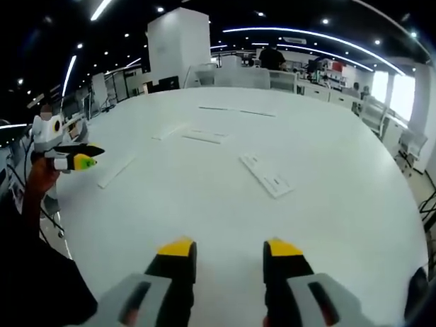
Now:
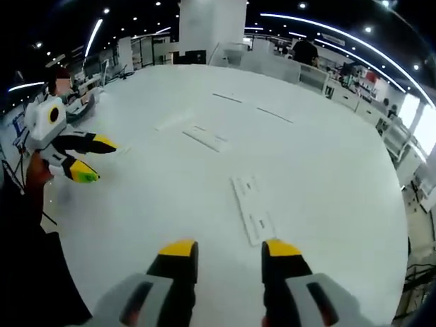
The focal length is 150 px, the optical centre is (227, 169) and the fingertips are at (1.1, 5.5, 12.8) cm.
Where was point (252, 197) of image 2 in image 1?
[260, 165]
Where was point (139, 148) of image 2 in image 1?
[144, 155]
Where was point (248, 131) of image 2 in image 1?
[240, 127]
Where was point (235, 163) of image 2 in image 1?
[238, 148]
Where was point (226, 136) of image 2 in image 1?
[223, 132]
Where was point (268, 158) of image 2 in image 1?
[264, 141]
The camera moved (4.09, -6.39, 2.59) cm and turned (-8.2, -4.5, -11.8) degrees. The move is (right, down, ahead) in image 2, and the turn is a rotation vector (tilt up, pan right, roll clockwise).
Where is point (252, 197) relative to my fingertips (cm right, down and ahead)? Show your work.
In image 1: (260, 165)
Lens distortion: small
Corrected for the turn = (260, 165) rotated by (8.2, 4.5, 11.8) degrees = (275, 151)
Disparity in y = 151 - 197 = -46 px
Pixels from centre = 151 - 169 = -18 px
Depth = (focal length * move down - pixels from centre * move ahead) / disparity = (150 * (-6.39) - (-18) * 2.59) / (-46) = (-958.5 - (-46.62)) / (-46) = -911.88 / (-46) = 19.8 cm
Right of the camera = (x - centre x) * depth / focal length = (252 - 227) * 19.8 / 150 = 3.3 cm
Down from the camera = (y - centre y) * depth / focal length = (197 - 169) * 19.8 / 150 = 3.7 cm
Offset = (right, down, depth) - fingertips = (3.3, 3.7, 19.8) - (1.1, 5.5, 12.8) = (2.2, -1.8, 7.0) cm
Between the fingers? no
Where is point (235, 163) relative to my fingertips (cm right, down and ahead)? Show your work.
In image 1: (238, 148)
Lens distortion: small
Corrected for the turn = (238, 148) rotated by (8.2, 4.5, 11.8) degrees = (257, 129)
Disparity in y = 129 - 163 = -34 px
Pixels from centre = 129 - 169 = -40 px
Depth = (focal length * move down - pixels from centre * move ahead) / disparity = (150 * (-6.39) - (-40) * 2.59) / (-34) = (-958.5 - (-103.6)) / (-34) = -854.9 / (-34) = 25.1 cm
Right of the camera = (x - centre x) * depth / focal length = (235 - 227) * 25.1 / 150 = 1.3 cm
Down from the camera = (y - centre y) * depth / focal length = (163 - 169) * 25.1 / 150 = -1.0 cm
Offset = (right, down, depth) - fingertips = (1.3, -1.0, 25.1) - (1.1, 5.5, 12.8) = (0.2, -6.5, 12.3) cm
Between the fingers? no
